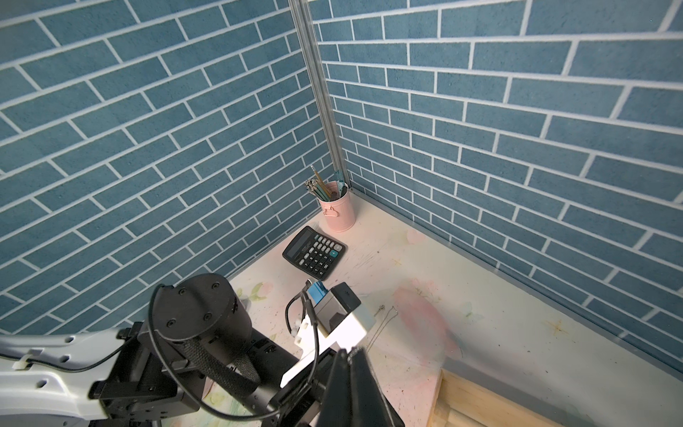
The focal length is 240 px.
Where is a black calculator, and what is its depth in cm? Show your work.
Location: (314, 252)
Edges: (292, 239), (335, 265)
Apparent span = √((335 - 292)² + (265 - 239)²) = 50 px
True span ≈ 14.9 cm
Distance from the camera = focal length · true span / apparent span = 240 · 14.9 / 50 = 71.5 cm
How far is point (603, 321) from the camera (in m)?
0.446
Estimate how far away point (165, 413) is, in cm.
23.0
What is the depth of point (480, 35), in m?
0.350
